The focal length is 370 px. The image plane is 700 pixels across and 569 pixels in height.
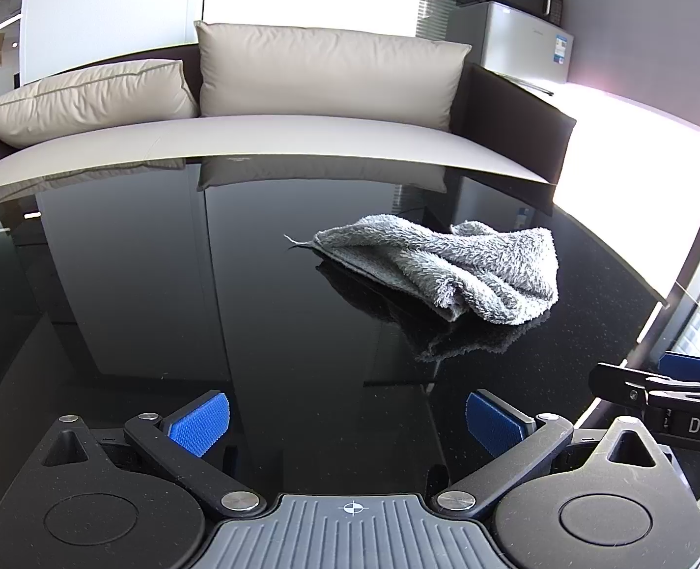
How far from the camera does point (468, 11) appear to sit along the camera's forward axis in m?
1.32

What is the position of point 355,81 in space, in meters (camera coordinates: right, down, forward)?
(0.018, -0.699, 1.132)

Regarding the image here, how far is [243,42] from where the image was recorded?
3.388ft

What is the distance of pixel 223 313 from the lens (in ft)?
0.80

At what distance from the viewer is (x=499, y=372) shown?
0.703 feet

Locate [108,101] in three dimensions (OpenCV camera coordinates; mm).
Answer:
(-825, -640, 949)

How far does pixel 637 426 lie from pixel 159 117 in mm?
1389

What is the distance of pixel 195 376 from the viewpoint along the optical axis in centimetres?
19.6

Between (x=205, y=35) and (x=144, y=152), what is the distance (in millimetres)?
668

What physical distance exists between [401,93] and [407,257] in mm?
1127

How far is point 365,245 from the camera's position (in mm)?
295

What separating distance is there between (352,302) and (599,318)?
0.725 ft

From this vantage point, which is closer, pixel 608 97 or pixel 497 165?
pixel 497 165

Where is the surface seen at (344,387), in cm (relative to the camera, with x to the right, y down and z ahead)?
(-0.3, 5.7, 19.9)

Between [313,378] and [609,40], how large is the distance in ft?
5.81

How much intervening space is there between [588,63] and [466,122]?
0.72m

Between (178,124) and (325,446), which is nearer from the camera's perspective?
(325,446)

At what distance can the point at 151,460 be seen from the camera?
72 mm

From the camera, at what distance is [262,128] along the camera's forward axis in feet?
2.94

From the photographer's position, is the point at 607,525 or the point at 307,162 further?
the point at 307,162

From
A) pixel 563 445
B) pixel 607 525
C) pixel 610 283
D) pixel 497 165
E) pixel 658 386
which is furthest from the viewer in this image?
pixel 497 165

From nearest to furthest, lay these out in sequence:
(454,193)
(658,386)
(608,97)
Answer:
(658,386), (454,193), (608,97)

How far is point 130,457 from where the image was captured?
0.08m
